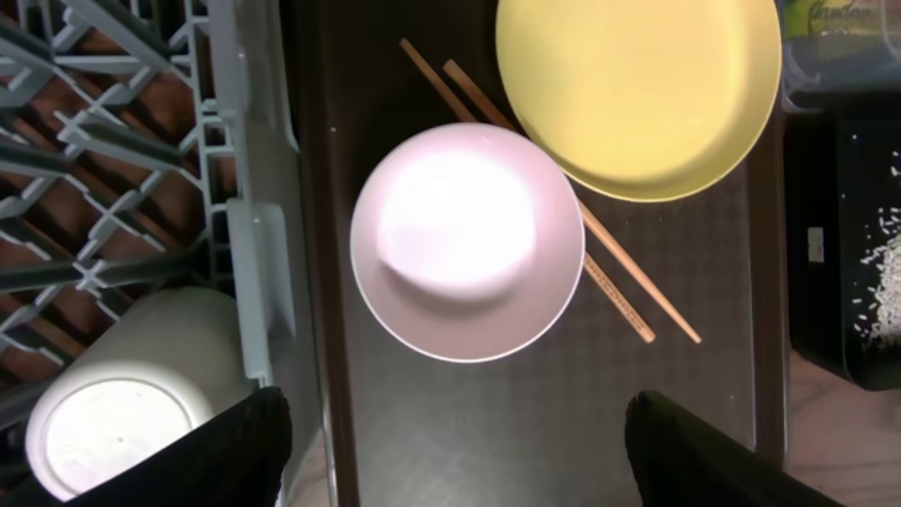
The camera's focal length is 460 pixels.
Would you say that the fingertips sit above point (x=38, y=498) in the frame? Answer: Yes.
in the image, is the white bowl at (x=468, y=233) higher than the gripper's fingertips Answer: Yes.
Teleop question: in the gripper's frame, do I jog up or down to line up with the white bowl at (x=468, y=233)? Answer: You'd move down.
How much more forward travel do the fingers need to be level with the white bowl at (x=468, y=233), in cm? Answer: Approx. 18.1 cm.
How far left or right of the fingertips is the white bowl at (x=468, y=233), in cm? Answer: Best guess: 0.9 cm right.
